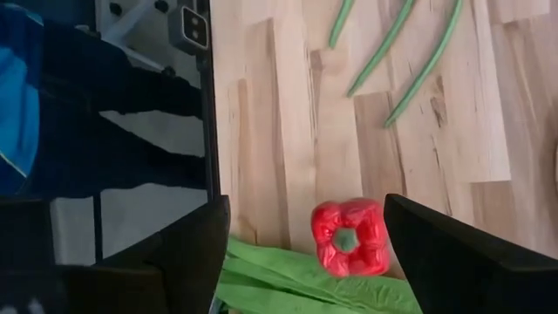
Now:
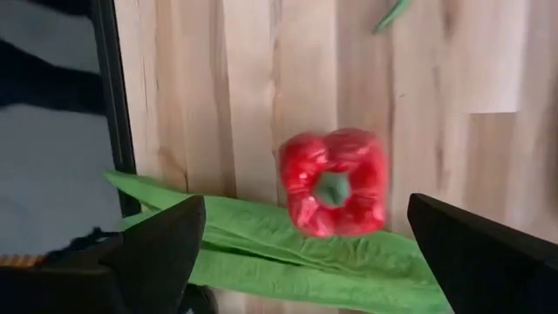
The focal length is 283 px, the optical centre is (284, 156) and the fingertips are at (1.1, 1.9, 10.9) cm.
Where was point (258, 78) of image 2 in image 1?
[304, 165]
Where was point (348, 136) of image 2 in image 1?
[356, 203]
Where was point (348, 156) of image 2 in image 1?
[354, 216]
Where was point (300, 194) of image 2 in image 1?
[324, 243]
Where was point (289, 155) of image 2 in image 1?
[316, 217]
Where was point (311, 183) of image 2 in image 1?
[331, 236]
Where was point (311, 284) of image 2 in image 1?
out of view
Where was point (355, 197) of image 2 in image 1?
[361, 246]
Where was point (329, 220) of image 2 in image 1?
[345, 262]
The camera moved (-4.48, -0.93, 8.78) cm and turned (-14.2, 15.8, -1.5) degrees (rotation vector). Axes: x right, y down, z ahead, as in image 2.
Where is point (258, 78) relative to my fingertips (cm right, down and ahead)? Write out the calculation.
Same point in image 1: (304, 165)
Lens distortion: small
Corrected for the turn = (304, 165) rotated by (14.2, -15.8, 1.5) degrees = (225, 92)
Disparity in x = 225 - 258 = -33 px
Pixels from centre = 225 - 284 = -59 px
Depth = (focal length · move right - pixels from centre · move ahead) / disparity = (283 · (-4.48) - (-59) · 8.78) / (-33) = (-1267.84 - (-518.02)) / (-33) = -749.82 / (-33) = 22.7 cm
Right of the camera = (x - centre x) · depth / focal length = (258 - 284) · 22.7 / 283 = -2.1 cm
Down from the camera = (y - centre y) · depth / focal length = (78 - 156) · 22.7 / 283 = -6.3 cm
From the fingertips = (right, down, depth) - fingertips = (-2.1, -6.3, 22.7) - (1.1, 1.9, 10.9) = (-3.2, -8.2, 11.8) cm
Between the fingers? no
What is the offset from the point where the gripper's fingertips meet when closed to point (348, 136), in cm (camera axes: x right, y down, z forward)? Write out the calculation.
Same point in image 1: (356, 203)
Lens distortion: small
Corrected for the turn = (356, 203) rotated by (14.2, -15.8, 1.5) degrees = (275, 132)
Disparity in x = 275 - 348 = -73 px
Pixels from centre = 275 - 284 = -9 px
Depth = (focal length · move right - pixels from centre · move ahead) / disparity = (283 · (-4.48) - (-9) · 8.78) / (-73) = (-1267.84 - (-79.02)) / (-73) = -1188.82 / (-73) = 16.3 cm
Right of the camera = (x - centre x) · depth / focal length = (348 - 284) · 16.3 / 283 = 3.7 cm
Down from the camera = (y - centre y) · depth / focal length = (136 - 156) · 16.3 / 283 = -1.2 cm
From the fingertips = (right, down, depth) - fingertips = (3.7, -1.2, 16.3) - (1.1, 1.9, 10.9) = (2.6, -3.1, 5.4) cm
Between the fingers? no
